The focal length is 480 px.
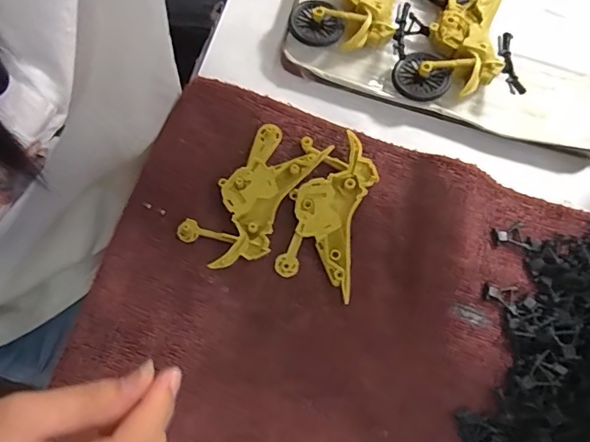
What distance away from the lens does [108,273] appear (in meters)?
0.292

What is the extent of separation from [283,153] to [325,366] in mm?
139

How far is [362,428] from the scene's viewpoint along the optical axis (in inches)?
11.12

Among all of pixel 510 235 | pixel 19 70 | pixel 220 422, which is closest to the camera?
pixel 19 70

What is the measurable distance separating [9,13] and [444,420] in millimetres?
300

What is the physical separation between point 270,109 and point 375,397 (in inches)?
7.65

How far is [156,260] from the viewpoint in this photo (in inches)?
11.73

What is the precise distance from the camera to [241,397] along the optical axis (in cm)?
28.3

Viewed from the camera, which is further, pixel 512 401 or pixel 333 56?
pixel 333 56

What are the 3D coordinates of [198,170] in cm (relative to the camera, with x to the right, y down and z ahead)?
(-6.3, -3.3, 31.3)

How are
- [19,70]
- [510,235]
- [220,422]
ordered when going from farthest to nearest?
[510,235]
[220,422]
[19,70]

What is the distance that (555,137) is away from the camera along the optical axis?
13.54 inches

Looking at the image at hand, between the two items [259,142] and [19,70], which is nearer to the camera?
[19,70]

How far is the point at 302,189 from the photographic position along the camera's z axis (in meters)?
0.310

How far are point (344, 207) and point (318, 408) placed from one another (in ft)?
0.403

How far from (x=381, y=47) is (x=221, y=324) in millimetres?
216

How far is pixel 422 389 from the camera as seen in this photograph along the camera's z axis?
11.41 inches

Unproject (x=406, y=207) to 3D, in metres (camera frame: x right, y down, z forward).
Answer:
(0.072, -0.009, 0.318)

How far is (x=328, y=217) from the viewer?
305mm

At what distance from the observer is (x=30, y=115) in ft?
0.701

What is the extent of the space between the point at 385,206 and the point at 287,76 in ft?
0.381

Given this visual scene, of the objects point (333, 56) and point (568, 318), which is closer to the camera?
point (568, 318)

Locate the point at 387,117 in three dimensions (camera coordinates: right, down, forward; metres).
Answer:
(0.065, -0.073, 0.345)
